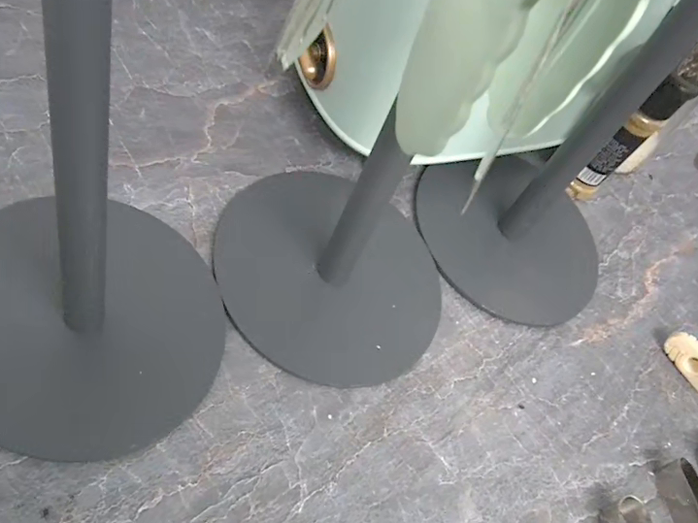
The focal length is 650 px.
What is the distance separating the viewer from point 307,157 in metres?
0.436

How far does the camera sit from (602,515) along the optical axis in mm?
357

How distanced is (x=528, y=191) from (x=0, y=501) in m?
0.338

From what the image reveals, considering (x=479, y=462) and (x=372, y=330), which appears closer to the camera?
(x=479, y=462)

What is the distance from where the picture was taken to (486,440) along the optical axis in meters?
0.362

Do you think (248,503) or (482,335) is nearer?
(248,503)

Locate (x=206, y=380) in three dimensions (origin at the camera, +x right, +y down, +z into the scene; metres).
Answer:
(-0.073, 0.059, 0.326)

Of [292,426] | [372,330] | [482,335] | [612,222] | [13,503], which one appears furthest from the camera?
[612,222]

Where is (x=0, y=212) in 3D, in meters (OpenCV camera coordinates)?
(-0.180, -0.021, 0.341)

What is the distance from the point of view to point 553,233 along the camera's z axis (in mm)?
469

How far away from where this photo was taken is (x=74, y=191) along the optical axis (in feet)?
0.798

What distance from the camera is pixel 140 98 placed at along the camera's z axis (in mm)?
416

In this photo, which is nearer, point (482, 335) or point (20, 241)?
point (20, 241)

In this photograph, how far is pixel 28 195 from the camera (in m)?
0.352

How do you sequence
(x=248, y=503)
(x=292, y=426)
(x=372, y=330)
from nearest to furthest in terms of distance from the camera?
(x=248, y=503), (x=292, y=426), (x=372, y=330)

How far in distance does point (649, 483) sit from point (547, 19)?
29.2 centimetres

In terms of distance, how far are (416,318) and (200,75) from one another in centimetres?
20.7

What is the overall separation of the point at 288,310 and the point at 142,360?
3.33 inches

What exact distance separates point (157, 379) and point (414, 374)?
0.143 meters

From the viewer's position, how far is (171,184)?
1.275 feet

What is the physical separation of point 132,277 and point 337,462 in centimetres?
14.1

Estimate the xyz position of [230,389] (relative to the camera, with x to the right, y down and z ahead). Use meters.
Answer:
(-0.061, 0.063, 0.328)

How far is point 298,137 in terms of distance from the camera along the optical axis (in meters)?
0.444
